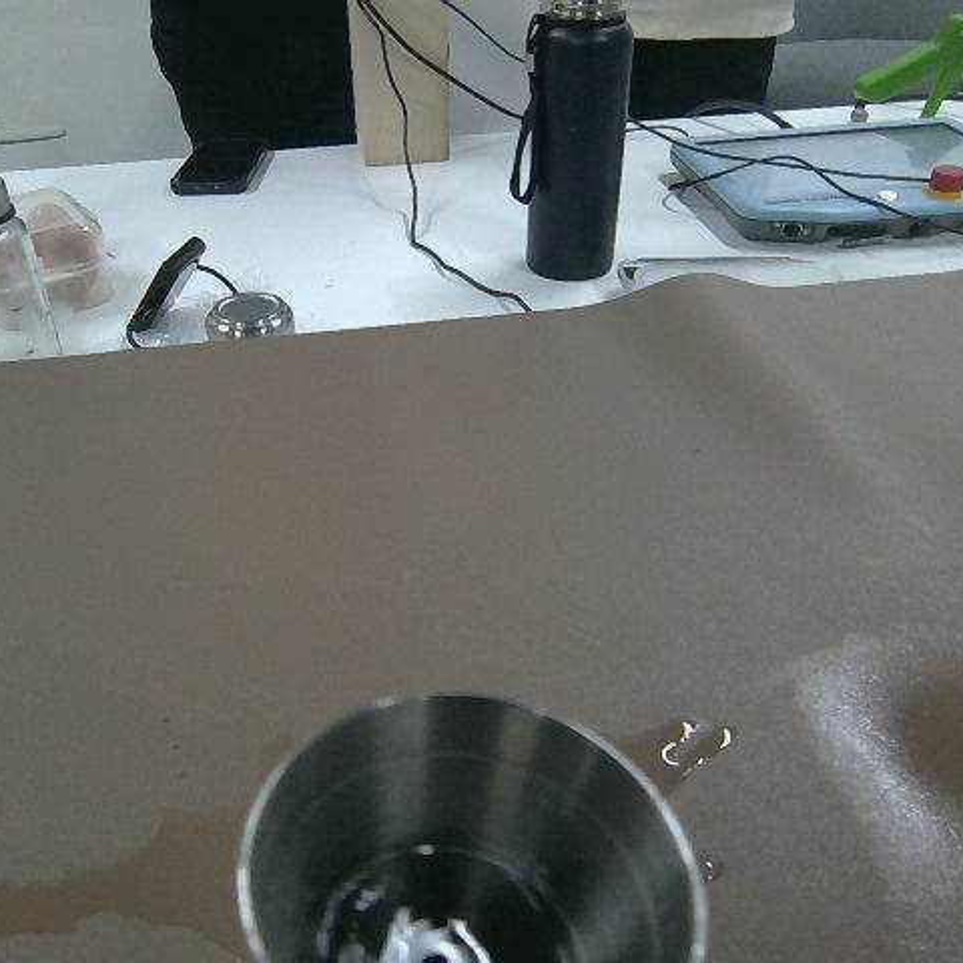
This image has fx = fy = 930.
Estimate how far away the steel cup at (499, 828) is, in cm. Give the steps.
Physical size ≈ 9.2 cm
Endpoints: (243, 828), (681, 828)
Size in pixels = 681 - 243 = 438 px
Distance from the camera = focal length × physical size / size in pixels = 930 × 9.2 / 438 = 19.5 cm
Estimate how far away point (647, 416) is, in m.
0.383
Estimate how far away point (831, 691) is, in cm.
26.3
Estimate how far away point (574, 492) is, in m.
0.343
